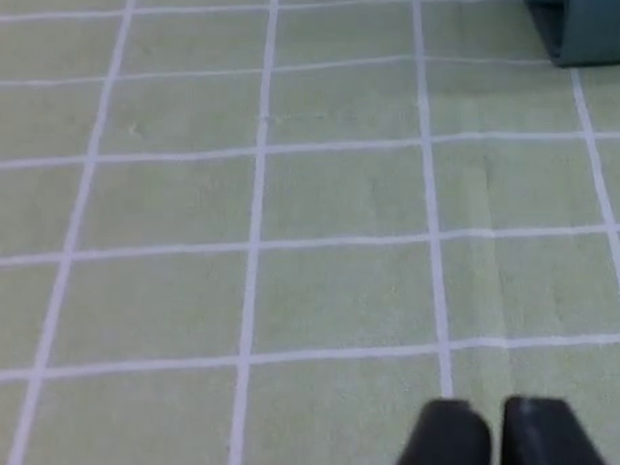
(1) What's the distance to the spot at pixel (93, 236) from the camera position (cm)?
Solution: 33.2
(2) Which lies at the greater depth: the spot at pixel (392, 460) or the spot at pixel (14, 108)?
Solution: spot at pixel (14, 108)
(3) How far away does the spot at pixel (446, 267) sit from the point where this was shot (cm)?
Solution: 31.1
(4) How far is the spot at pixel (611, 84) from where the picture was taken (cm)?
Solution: 36.2
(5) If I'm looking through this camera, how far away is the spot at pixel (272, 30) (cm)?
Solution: 39.9
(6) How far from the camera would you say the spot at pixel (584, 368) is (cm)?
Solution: 28.2
